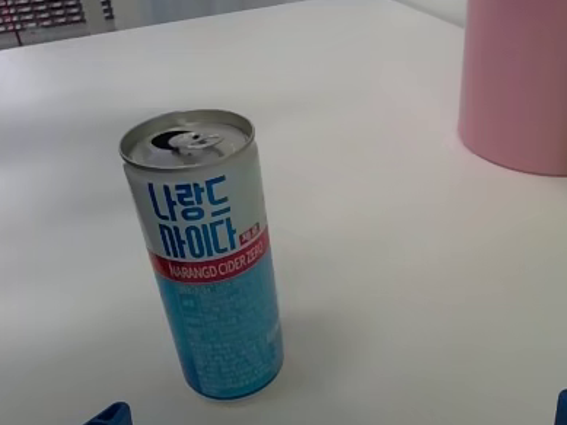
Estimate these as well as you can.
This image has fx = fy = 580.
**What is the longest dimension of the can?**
Around 0.134 metres.

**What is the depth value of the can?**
Around 0.208 metres.

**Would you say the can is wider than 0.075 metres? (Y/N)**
N.

